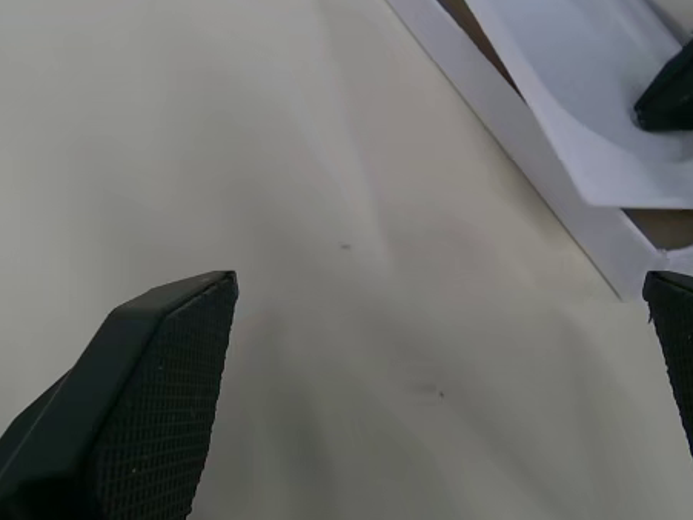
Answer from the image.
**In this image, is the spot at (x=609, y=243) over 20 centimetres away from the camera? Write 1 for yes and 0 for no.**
0

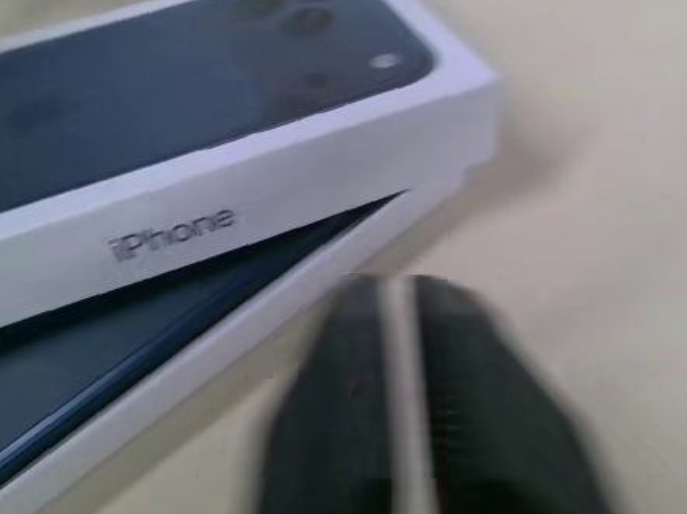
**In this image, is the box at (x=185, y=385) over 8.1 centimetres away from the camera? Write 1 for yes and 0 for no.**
1

